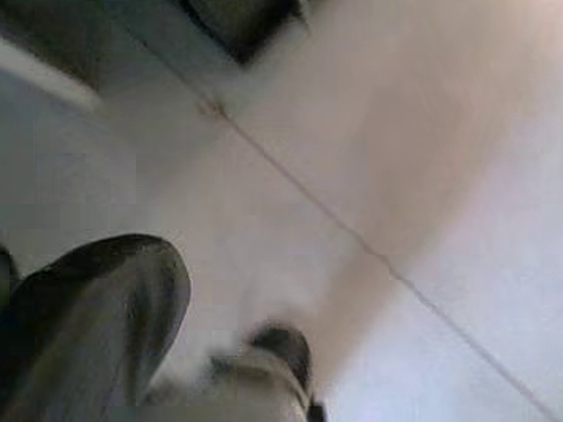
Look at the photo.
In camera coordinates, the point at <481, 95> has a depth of 59.1 cm.
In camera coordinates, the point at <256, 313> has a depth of 63.2 cm.
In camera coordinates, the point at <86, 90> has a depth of 65.2 cm.
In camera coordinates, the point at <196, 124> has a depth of 64.2 cm.
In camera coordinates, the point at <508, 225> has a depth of 59.2 cm.
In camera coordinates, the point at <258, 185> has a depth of 63.7 cm.
